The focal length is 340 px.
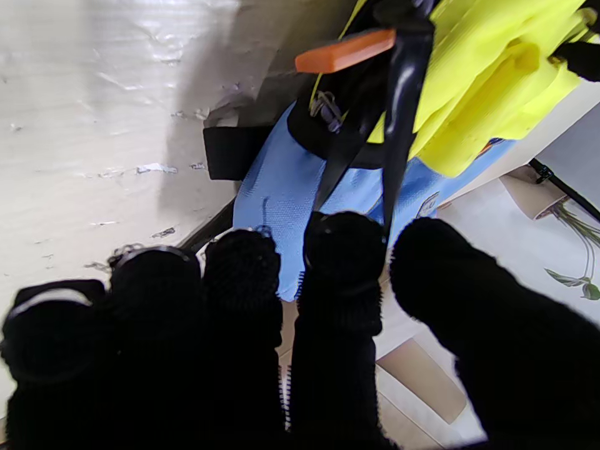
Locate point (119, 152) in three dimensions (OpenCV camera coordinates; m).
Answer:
(-0.084, -0.034, 0.151)

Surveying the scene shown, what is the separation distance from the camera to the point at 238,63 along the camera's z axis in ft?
0.503

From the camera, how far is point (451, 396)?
54.7cm

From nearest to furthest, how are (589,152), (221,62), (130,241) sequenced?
(221,62) → (130,241) → (589,152)

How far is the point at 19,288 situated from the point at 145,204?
3.54 inches

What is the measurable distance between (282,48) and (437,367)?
56.5 centimetres

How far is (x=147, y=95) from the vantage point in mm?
137

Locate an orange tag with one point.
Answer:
(345, 51)

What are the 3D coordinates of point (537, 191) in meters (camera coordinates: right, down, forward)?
(0.643, -0.092, 1.012)

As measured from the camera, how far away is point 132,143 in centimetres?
15.2

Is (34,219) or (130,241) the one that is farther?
(130,241)

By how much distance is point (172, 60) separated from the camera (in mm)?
132

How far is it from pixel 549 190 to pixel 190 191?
1107 millimetres

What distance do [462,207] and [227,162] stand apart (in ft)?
2.931

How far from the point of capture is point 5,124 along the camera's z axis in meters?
0.110

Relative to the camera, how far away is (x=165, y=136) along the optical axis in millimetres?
160

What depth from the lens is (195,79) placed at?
0.146 metres

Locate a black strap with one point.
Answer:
(399, 113)

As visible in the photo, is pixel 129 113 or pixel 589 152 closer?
pixel 129 113
